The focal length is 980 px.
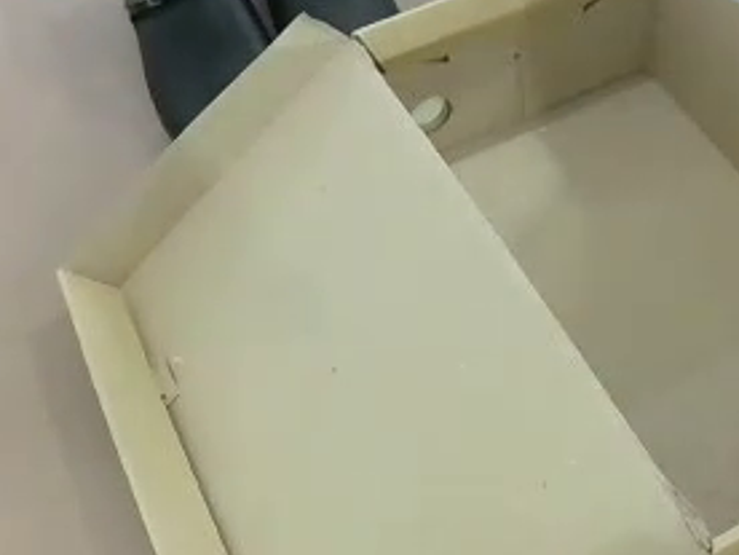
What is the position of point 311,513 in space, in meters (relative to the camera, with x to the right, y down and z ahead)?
(-0.027, 0.112, 0.455)

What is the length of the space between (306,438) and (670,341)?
19.9 cm

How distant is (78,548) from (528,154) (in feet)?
1.157

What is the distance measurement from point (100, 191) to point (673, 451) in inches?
16.64

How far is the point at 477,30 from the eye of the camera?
1.741ft

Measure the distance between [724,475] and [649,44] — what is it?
27.8 cm

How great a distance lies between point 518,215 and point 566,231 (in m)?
0.031

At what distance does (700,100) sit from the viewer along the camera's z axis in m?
0.567

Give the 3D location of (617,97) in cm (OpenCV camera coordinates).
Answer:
(15.6, -11.5, 59.8)

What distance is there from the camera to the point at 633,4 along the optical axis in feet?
1.839

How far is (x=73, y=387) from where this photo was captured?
57.9 centimetres

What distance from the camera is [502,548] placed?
380 millimetres

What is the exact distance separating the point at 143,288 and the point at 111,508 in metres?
0.132

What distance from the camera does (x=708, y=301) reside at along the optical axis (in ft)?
1.678

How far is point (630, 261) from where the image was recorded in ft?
1.755

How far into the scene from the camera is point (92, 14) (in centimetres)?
79.7

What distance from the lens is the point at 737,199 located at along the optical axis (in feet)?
1.775

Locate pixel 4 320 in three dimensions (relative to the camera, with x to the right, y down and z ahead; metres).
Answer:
(-0.245, 0.026, 0.626)
